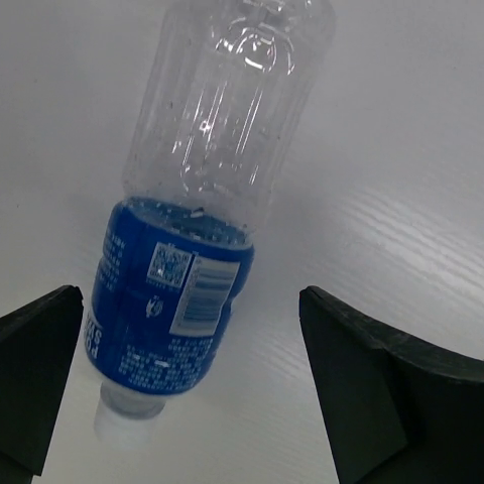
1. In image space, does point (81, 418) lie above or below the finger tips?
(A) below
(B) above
A
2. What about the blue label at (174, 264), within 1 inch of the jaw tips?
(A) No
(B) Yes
B
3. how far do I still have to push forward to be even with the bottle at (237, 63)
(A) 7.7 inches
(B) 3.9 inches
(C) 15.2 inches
B
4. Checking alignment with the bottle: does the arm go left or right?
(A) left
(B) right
B
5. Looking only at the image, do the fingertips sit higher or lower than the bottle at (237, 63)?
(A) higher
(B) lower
B
